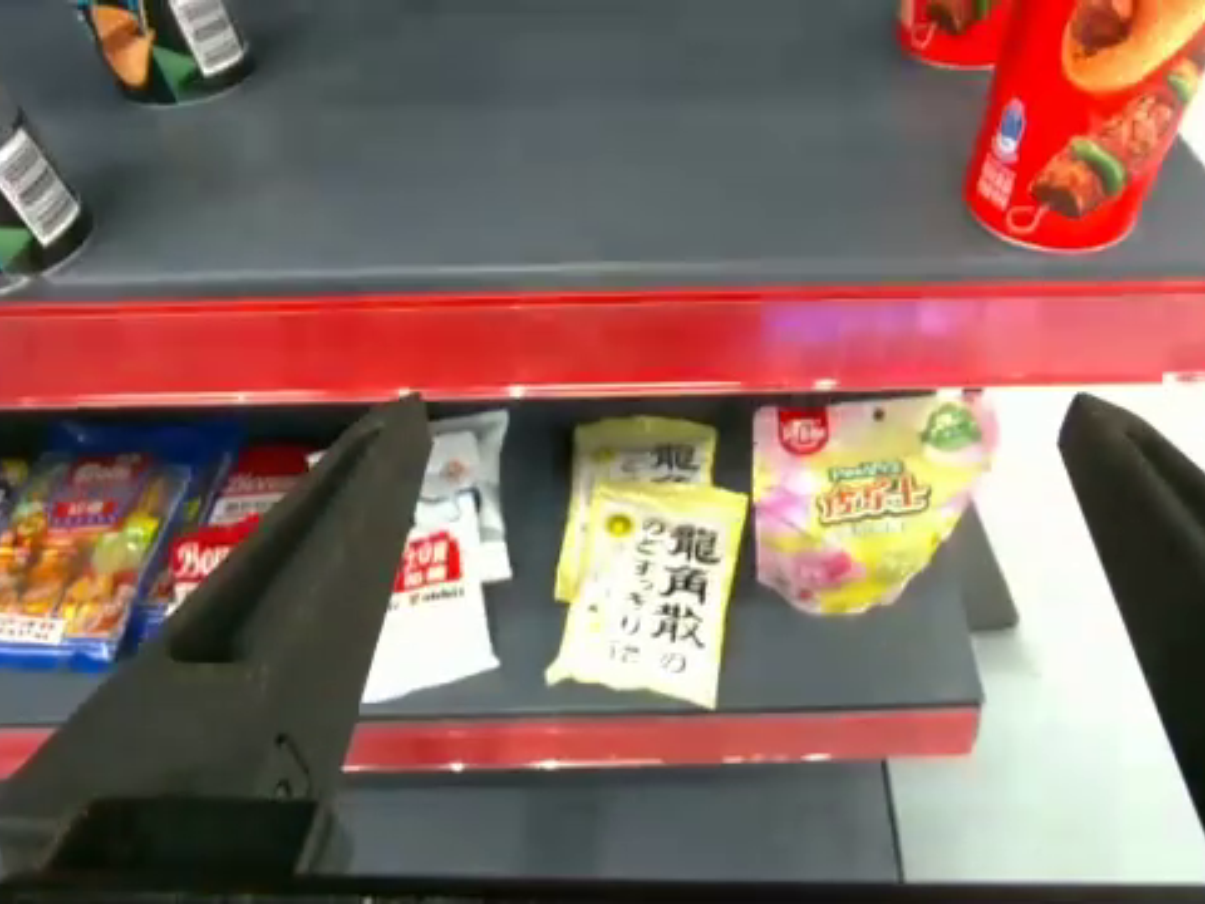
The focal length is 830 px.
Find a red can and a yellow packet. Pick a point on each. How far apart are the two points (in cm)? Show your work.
Red can: pixel (1108, 59), depth ≈ 25.6 cm
Yellow packet: pixel (643, 626), depth ≈ 65.4 cm
Offset in the image plane ≈ 30.5 cm
Depth offset = 65.4 - 25.6 = 39.8 cm
Straight-line distance = sqrt(offset in the image plane^2 + depth offset^2) = sqrt(30.5^2 + 39.8^2) = 50.1 cm
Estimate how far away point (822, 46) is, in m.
0.430
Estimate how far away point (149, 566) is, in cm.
69.2
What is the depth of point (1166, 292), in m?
0.303
